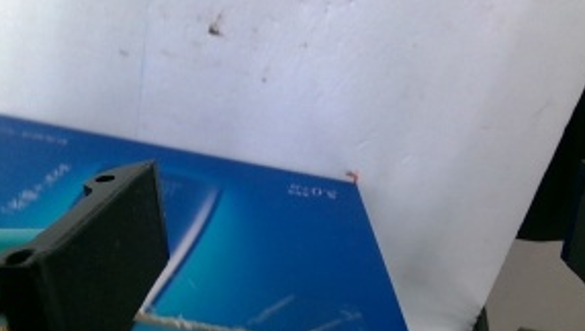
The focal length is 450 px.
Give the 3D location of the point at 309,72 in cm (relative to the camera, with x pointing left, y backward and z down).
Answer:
(-1.2, -28.9, -6.0)

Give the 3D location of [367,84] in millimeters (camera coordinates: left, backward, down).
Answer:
(-50, -293, -54)

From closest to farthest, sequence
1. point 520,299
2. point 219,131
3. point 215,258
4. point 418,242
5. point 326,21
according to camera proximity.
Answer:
point 215,258, point 326,21, point 219,131, point 418,242, point 520,299

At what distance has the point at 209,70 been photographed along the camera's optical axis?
0.944 feet

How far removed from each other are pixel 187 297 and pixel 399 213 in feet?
0.65

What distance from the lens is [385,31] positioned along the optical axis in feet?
0.92

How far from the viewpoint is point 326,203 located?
10.86 inches

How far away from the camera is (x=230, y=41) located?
0.923ft

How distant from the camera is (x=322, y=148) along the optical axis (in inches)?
12.14

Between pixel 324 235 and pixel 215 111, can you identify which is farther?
pixel 215 111

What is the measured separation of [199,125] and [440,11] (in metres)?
0.17

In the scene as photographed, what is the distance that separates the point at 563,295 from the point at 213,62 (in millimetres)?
1198

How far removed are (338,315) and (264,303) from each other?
0.03 meters

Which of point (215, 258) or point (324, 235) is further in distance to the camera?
point (324, 235)

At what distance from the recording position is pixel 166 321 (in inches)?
6.31

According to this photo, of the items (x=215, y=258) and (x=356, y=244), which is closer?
(x=215, y=258)

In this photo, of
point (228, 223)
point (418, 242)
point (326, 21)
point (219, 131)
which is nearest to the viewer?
point (228, 223)

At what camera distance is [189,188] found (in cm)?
25.3

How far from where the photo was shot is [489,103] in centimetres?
30.0

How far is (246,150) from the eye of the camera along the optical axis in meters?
0.31

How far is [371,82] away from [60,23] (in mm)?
193

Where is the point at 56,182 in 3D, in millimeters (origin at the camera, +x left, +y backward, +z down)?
(118, -232, 9)

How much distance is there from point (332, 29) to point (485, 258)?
218mm
